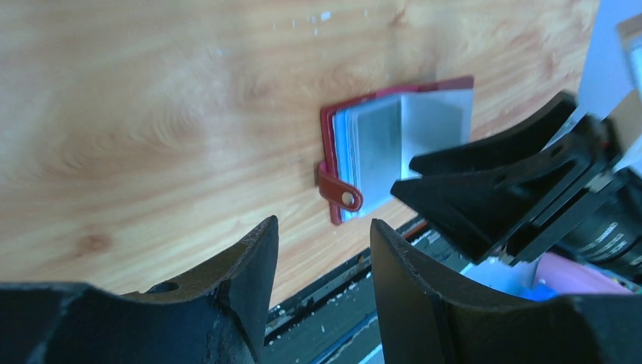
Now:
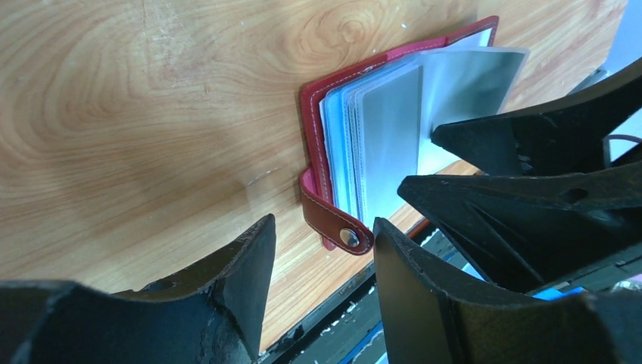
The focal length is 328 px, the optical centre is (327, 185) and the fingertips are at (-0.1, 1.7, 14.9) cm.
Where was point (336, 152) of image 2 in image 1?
[341, 150]
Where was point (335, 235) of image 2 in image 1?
[339, 198]
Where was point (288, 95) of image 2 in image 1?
[312, 112]
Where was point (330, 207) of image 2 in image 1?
[336, 180]
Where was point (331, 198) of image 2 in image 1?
[337, 177]
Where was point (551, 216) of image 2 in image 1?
[487, 195]
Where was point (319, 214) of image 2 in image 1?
[330, 187]
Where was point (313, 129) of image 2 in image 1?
[328, 134]
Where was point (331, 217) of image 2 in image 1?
[337, 187]
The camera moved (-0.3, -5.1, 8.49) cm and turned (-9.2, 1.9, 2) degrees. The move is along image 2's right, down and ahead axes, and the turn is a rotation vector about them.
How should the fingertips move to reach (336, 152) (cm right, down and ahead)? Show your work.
In image 1: (341, 150)
Lens distortion: small
Corrected for the turn = (341, 150) rotated by (9.2, -1.9, -2) degrees = (328, 95)
Shift in y = 95 − 152 = -57 px
Pixels from centre = 95 − 185 = -90 px
Depth = (focal length × move down − pixels from centre × move ahead) ÷ shift = (328 × (-5.1) − (-90) × 8.49) ÷ (-57) = (-1672.8 − (-764.1)) ÷ (-57) = -908.7 ÷ (-57) = 15.9 cm
Right of the camera = (x − centre x) × depth ÷ focal length = (336 − 327) × 15.9 ÷ 328 = 0.4 cm
Down from the camera = (y − centre y) × depth ÷ focal length = (152 − 185) × 15.9 ÷ 328 = -1.6 cm
From the fingertips = (right, down, depth) − fingertips = (0.4, -1.6, 15.9) − (-0.1, 1.7, 14.9) = (0.5, -3.3, 1.0) cm
Between the fingers? no
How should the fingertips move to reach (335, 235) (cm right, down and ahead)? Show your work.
In image 1: (339, 198)
Lens distortion: small
Corrected for the turn = (339, 198) rotated by (9.2, -1.9, -2) degrees = (328, 145)
Shift in y = 145 − 235 = -90 px
Pixels from centre = 145 − 185 = -40 px
Depth = (focal length × move down − pixels from centre × move ahead) ÷ shift = (328 × (-5.1) − (-40) × 8.49) ÷ (-90) = (-1672.8 − (-339.6)) ÷ (-90) = -1333.2 ÷ (-90) = 14.8 cm
Right of the camera = (x − centre x) × depth ÷ focal length = (335 − 327) × 14.8 ÷ 328 = 0.4 cm
Down from the camera = (y − centre y) × depth ÷ focal length = (235 − 185) × 14.8 ÷ 328 = 2.3 cm
From the fingertips = (right, down, depth) − fingertips = (0.4, 2.3, 14.8) − (-0.1, 1.7, 14.9) = (0.5, 0.6, -0.1) cm
Between the fingers? yes
